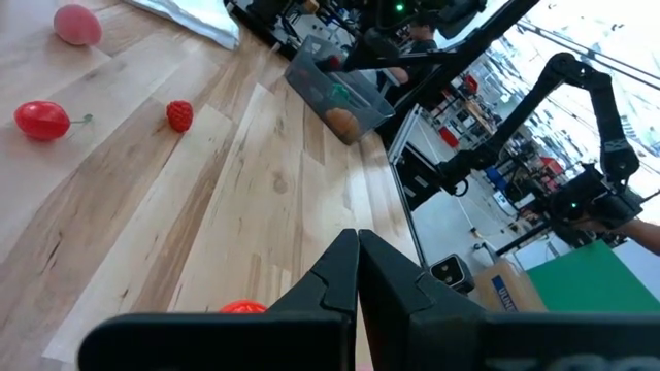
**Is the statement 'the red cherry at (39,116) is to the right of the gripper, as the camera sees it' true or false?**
False.

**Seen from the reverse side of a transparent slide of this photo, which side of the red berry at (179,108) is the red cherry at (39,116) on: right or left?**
Right.

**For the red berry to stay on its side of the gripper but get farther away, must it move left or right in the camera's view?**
Left.

